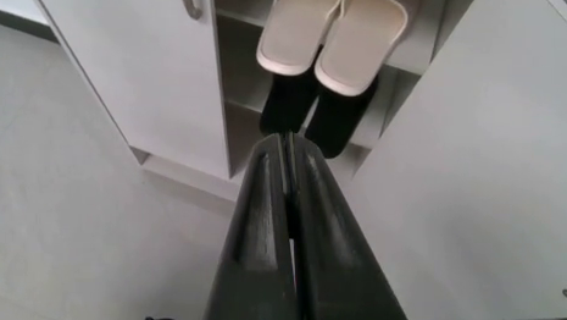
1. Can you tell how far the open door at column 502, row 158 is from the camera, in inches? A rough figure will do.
17 in or so.
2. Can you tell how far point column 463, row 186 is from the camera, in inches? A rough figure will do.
19 in or so.
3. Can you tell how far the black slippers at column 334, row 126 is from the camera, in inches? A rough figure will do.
30 in or so.
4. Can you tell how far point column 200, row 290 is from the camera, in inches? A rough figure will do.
41 in or so.
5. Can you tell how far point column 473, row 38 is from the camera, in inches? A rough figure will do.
16 in or so.
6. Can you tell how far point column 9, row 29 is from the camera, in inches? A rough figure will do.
50 in or so.
